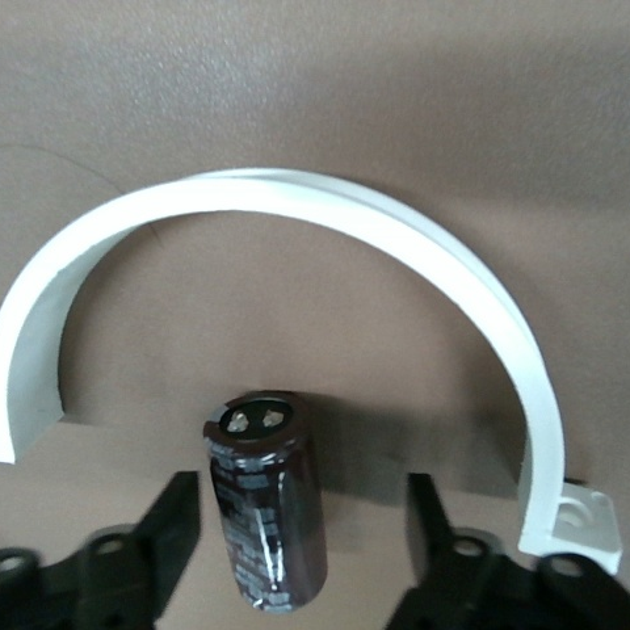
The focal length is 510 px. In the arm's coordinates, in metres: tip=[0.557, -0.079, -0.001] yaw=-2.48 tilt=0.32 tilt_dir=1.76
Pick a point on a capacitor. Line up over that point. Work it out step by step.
Capacitor: pixel (264, 495)
Going straight down, the gripper lands at: (301, 513)
Error right in the image ≈ -0.005 m
Error up in the image ≈ 0.025 m
Image right, in the arm's axes = (cos(yaw), sin(yaw)) = (cos(-2.48), sin(-2.48)) = (-0.789, -0.614)
Image up, in the arm's axes = (-sin(yaw), cos(yaw)) = (0.614, -0.789)
Move = error right × image right + error up × image up = -0.005 × (-0.789, -0.614) + 0.025 × (0.614, -0.789) = (0.019, -0.017) m
New position = tip + move = (0.557, -0.079) + (0.019, -0.017) = (0.576, -0.096) m
Length of the move = √(0.019² + (-0.017)²) = 0.025 m
Lined up before the move (within 0.02 m)? 0.025 ≥ 0.02, so no
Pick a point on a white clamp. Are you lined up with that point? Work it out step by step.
White clamp: pixel (303, 211)
Going straight down, the gripper lands at: (301, 513)
Error right in the image ≈ 0.009 m
Error up in the image ≈ 0.099 m
Image right, in the arm's axes = (cos(yaw), sin(yaw)) = (cos(-2.48), sin(-2.48)) = (-0.789, -0.614)
Image up, in the arm's axes = (-sin(yaw), cos(yaw)) = (0.614, -0.789)
Move = error right × image right + error up × image up = 0.009 × (-0.789, -0.614) + 0.099 × (0.614, -0.789) = (0.054, -0.084) m
New position = tip + move = (0.557, -0.079) + (0.054, -0.084) = (0.611, -0.163) m
Length of the move = √(0.054² + (-0.084)²) = 0.100 m
Lined up (within 0.02 m)? 0.100 ≥ 0.02, so no
